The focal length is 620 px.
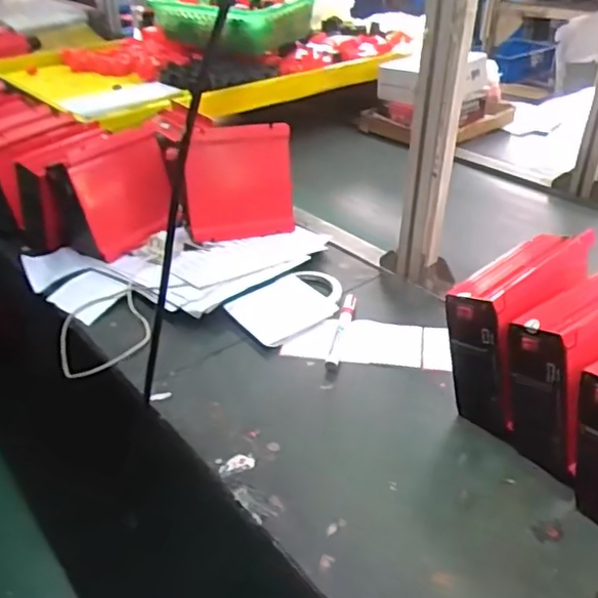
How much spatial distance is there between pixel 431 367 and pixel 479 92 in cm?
85.6

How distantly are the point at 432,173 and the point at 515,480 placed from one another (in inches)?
14.66

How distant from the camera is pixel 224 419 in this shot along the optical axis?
634 mm

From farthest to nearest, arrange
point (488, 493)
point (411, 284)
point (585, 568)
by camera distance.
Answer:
point (411, 284), point (488, 493), point (585, 568)

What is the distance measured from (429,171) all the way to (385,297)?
19.5cm

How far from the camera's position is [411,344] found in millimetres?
745

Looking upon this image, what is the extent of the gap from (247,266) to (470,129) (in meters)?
0.672

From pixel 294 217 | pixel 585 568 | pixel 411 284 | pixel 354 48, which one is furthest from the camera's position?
pixel 354 48

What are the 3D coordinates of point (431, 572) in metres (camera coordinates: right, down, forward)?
(0.108, 0.223, 0.504)

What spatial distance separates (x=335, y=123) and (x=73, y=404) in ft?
2.739

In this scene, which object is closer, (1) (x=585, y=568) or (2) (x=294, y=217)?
(1) (x=585, y=568)

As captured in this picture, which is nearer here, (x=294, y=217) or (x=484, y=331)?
(x=484, y=331)

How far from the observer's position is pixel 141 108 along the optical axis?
42.88 inches

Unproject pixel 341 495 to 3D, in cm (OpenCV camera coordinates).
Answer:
(4.2, 19.3, 60.9)

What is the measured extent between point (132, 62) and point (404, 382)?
96.1cm

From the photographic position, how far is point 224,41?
1.231 meters

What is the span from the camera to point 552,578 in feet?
1.635

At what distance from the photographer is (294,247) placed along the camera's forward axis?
0.904 metres

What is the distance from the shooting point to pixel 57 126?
1.016 m

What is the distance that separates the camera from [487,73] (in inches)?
55.41

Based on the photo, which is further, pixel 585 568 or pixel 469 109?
pixel 469 109

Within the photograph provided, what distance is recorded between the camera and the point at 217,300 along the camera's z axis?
79.8cm

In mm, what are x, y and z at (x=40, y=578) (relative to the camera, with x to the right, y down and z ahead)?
(-504, 544, 1208)
